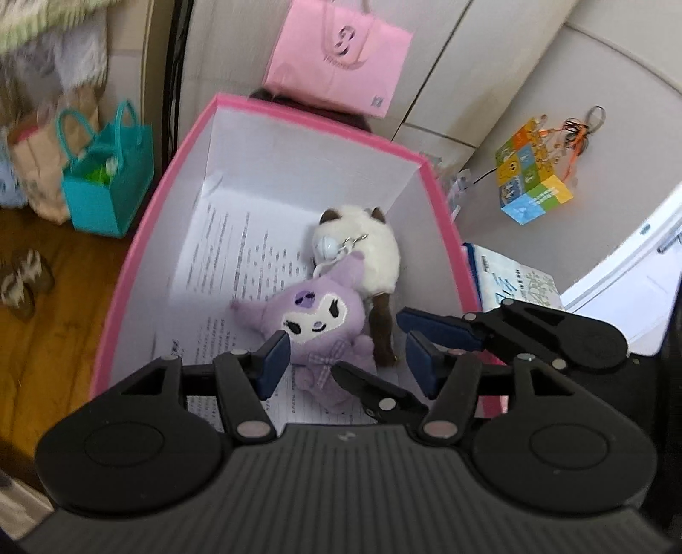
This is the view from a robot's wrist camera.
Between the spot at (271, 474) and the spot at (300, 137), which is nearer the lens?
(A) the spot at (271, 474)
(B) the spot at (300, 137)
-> (A)
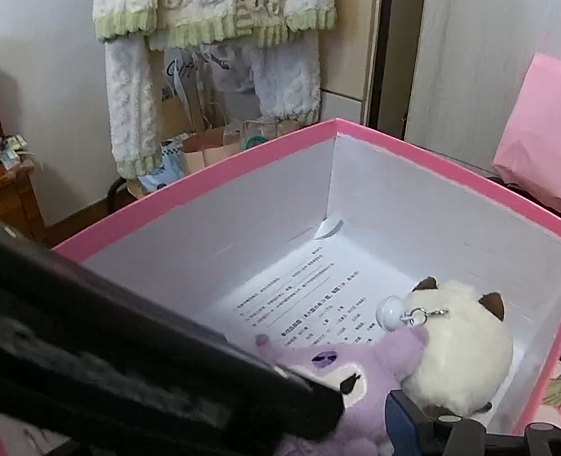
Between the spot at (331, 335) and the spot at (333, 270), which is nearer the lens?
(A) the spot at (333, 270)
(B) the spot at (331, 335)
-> (B)
